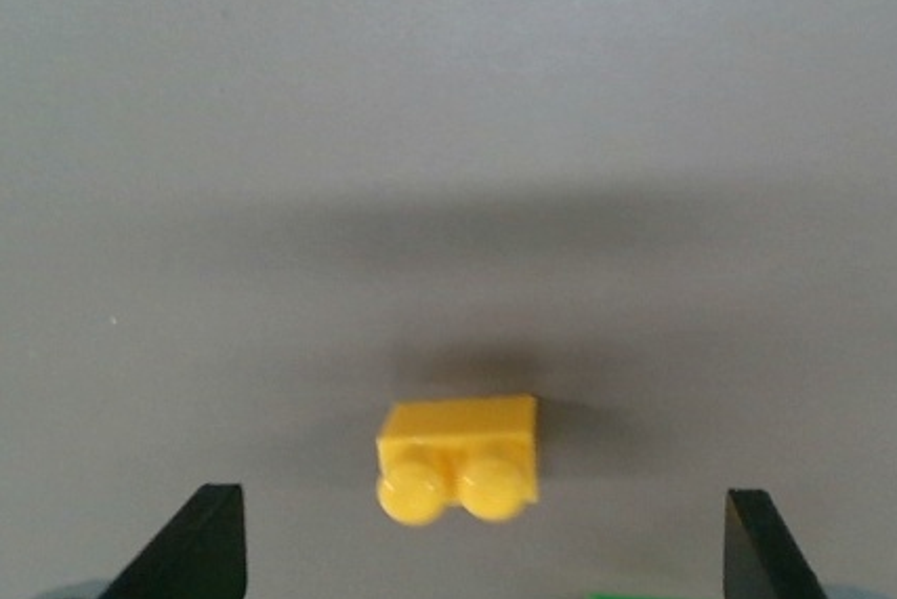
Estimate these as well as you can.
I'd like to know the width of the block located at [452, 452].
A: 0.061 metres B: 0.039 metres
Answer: A
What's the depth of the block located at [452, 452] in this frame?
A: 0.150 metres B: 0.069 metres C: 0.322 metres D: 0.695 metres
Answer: C
